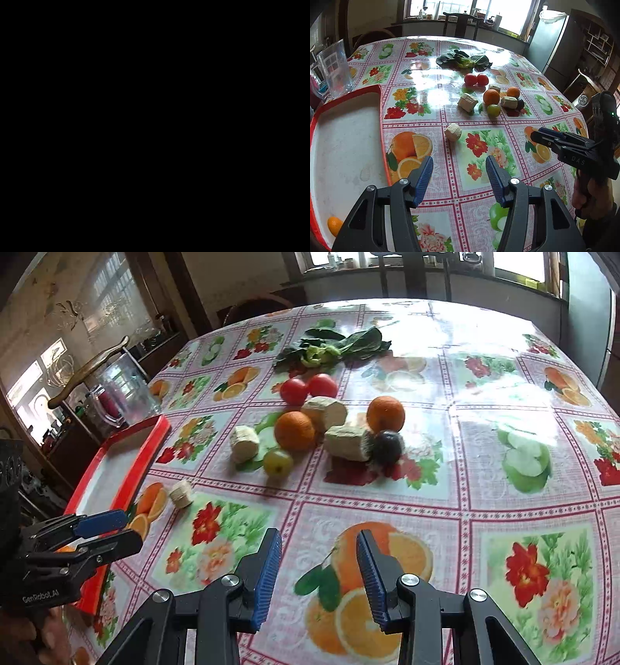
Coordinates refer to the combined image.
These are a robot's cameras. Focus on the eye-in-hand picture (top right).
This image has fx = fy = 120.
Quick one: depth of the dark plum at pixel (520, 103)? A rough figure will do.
Approx. 25 centimeters
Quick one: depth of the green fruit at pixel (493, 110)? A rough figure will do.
Approx. 22 centimeters
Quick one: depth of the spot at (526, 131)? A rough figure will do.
Approx. 23 centimeters
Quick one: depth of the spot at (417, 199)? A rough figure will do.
Approx. 7 centimeters
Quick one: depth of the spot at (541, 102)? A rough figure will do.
Approx. 30 centimeters
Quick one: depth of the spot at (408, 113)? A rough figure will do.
Approx. 20 centimeters
